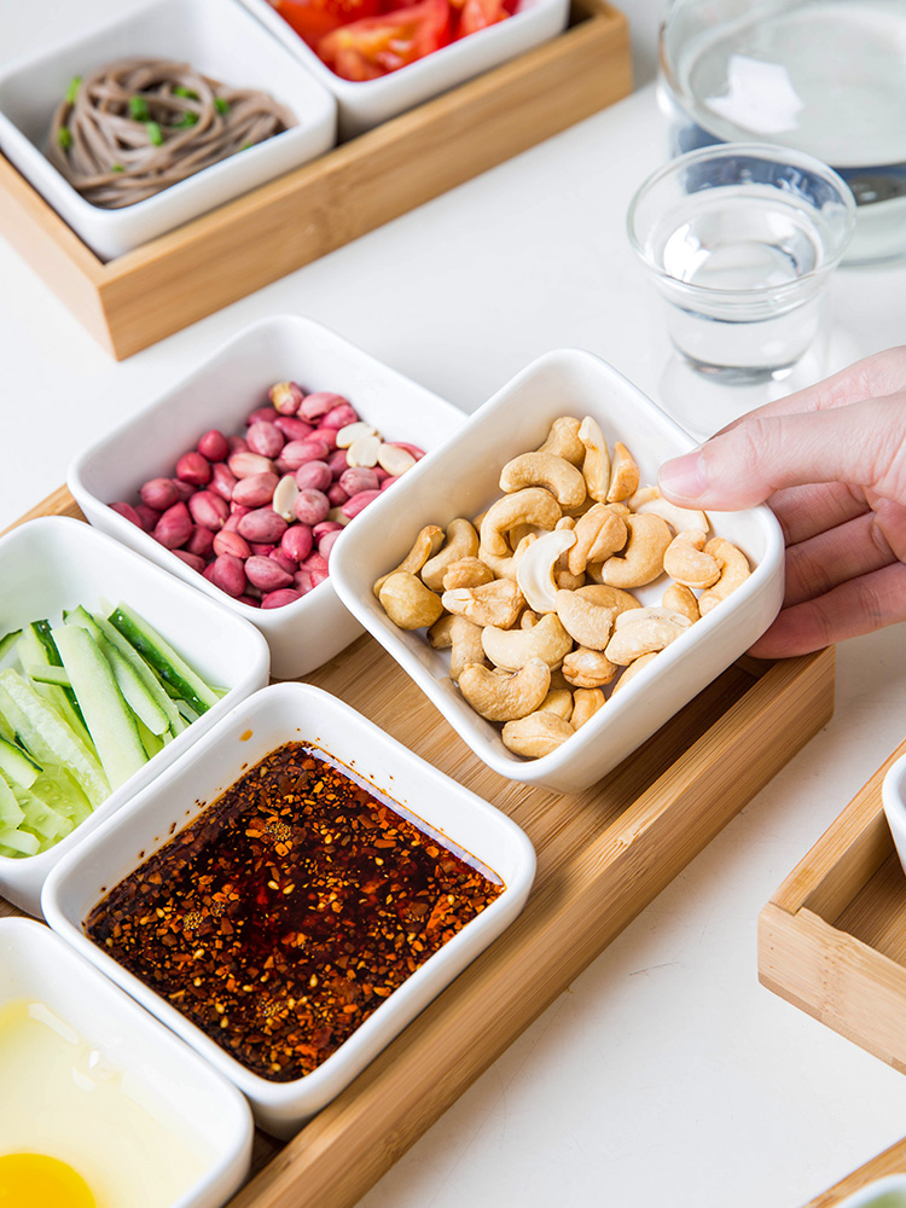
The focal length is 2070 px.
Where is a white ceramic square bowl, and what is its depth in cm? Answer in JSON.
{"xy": [209, 782], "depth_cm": 50.3}
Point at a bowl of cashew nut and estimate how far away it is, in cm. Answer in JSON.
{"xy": [559, 574], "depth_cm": 50.9}
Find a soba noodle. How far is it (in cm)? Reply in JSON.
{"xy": [152, 129], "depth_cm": 66.6}
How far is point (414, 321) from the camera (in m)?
0.66
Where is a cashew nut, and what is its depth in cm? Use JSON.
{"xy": [505, 690], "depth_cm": 49.4}
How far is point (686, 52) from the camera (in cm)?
65.1
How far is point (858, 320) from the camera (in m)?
0.63
